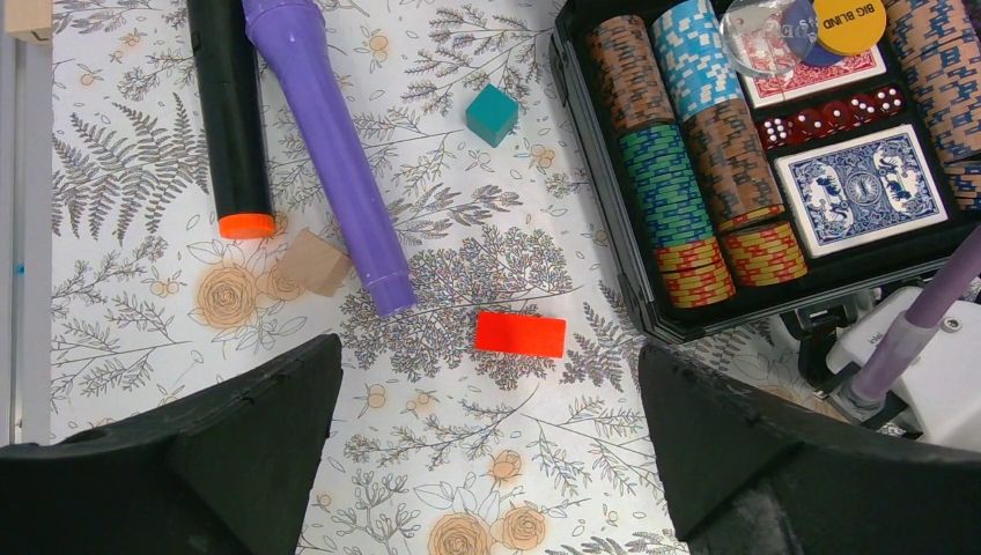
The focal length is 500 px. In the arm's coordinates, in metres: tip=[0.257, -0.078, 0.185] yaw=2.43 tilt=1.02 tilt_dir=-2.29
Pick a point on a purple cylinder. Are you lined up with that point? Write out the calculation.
Purple cylinder: pixel (290, 35)
Where the gripper would land, going straight down: (488, 351)
Gap right in the picture ≈ -0.121 m
Gap up in the picture ≈ 0.192 m
Picture right, in the arm's axes = (cos(yaw), sin(yaw)) = (cos(2.43), sin(2.43)) = (-0.757, 0.653)
Picture up, in the arm's axes = (-sin(yaw), cos(yaw)) = (-0.653, -0.757)
Move = gap right × picture right + gap up × picture up = -0.121 × (-0.757, 0.653) + 0.192 × (-0.653, -0.757) = (-0.034, -0.224) m
New position = tip + move = (0.257, -0.078) + (-0.034, -0.224) = (0.223, -0.302) m
Length of the move = √((-0.034)² + (-0.224)²) = 0.227 m
Lined up (within 0.02 m)? 0.227 ≥ 0.02, so no
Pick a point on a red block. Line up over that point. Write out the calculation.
Red block: pixel (513, 334)
Where the gripper would land, going straight down: (488, 351)
Gap right in the picture ≈ 0.016 m
Gap up in the picture ≈ 0.009 m
Picture right, in the arm's axes = (cos(yaw), sin(yaw)) = (cos(2.43), sin(2.43)) = (-0.757, 0.653)
Picture up, in the arm's axes = (-sin(yaw), cos(yaw)) = (-0.653, -0.757)
Move = gap right × picture right + gap up × picture up = 0.016 × (-0.757, 0.653) + 0.009 × (-0.653, -0.757) = (-0.018, 0.004) m
New position = tip + move = (0.257, -0.078) + (-0.018, 0.004) = (0.239, -0.074) m
Length of the move = √((-0.018)² + 0.004²) = 0.018 m
Lined up before the move (within 0.02 m)? 0.018 < 0.02, so yes
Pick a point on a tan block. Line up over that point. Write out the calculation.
Tan block: pixel (315, 265)
Where the gripper would land, going straight down: (488, 351)
Gap right in the picture ≈ -0.103 m
Gap up in the picture ≈ 0.051 m
Picture right, in the arm's axes = (cos(yaw), sin(yaw)) = (cos(2.43), sin(2.43)) = (-0.757, 0.653)
Picture up, in the arm's axes = (-sin(yaw), cos(yaw)) = (-0.653, -0.757)
Move = gap right × picture right + gap up × picture up = -0.103 × (-0.757, 0.653) + 0.051 × (-0.653, -0.757) = (0.045, -0.106) m
New position = tip + move = (0.257, -0.078) + (0.045, -0.106) = (0.302, -0.184) m
Length of the move = √(0.045² + (-0.106)²) = 0.115 m
Lined up before the move (within 0.02 m)? 0.115 ≥ 0.02, so no
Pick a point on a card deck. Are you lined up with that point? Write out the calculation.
Card deck: pixel (860, 187)
Where the gripper would land, going straight down: (488, 351)
Gap right in the picture ≈ 0.232 m
Gap up in the picture ≈ 0.100 m
Picture right, in the arm's axes = (cos(yaw), sin(yaw)) = (cos(2.43), sin(2.43)) = (-0.757, 0.653)
Picture up, in the arm's axes = (-sin(yaw), cos(yaw)) = (-0.653, -0.757)
Move = gap right × picture right + gap up × picture up = 0.232 × (-0.757, 0.653) + 0.100 × (-0.653, -0.757) = (-0.241, 0.076) m
New position = tip + move = (0.257, -0.078) + (-0.241, 0.076) = (0.016, -0.002) m
Length of the move = √((-0.241)² + 0.076²) = 0.253 m
Lined up (within 0.02 m)? 0.253 ≥ 0.02, so no
